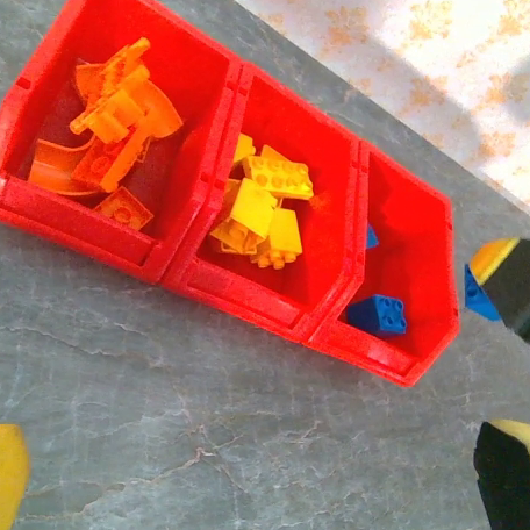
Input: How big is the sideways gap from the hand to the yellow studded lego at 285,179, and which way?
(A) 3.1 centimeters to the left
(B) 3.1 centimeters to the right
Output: (B)
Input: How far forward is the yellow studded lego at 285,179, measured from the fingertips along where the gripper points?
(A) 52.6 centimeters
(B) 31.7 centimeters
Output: (B)
